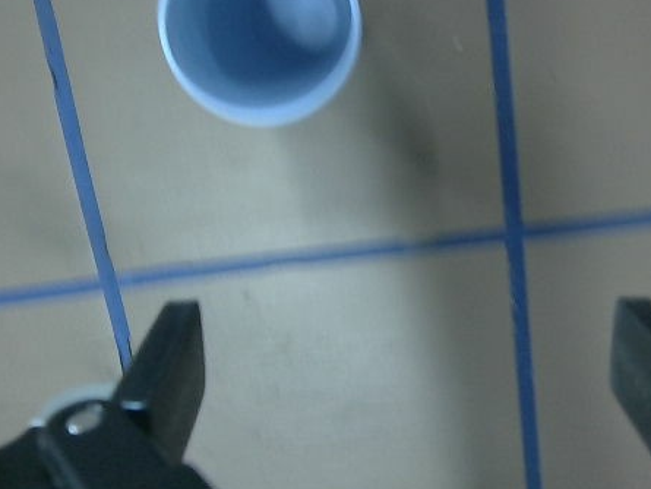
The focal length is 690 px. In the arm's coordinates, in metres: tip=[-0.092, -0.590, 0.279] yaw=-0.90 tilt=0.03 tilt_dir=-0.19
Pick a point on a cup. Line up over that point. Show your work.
Cup: at (259, 15)
Where the gripper would land: (377, 146)
Offset right in the picture ~ -0.061 m
Offset up in the picture ~ 0.073 m
Picture right, in the arm's axes = (cos(yaw), sin(yaw)) = (cos(-0.90), sin(-0.90)) = (0.622, -0.783)
Picture up, in the arm's axes = (-sin(yaw), cos(yaw)) = (0.783, 0.622)
Move = offset right * picture right + offset up * picture up = -0.061 * (0.622, -0.783) + 0.073 * (0.783, 0.622) = (0.019, 0.093) m
Target = tip + move = (-0.092, -0.590) + (0.019, 0.093) = (-0.073, -0.497) m
Distance to move = sqrt(0.019**2 + 0.093**2) = 0.095 m
Lined up already (within 0.02 m)? 0.095 >= 0.02, so no
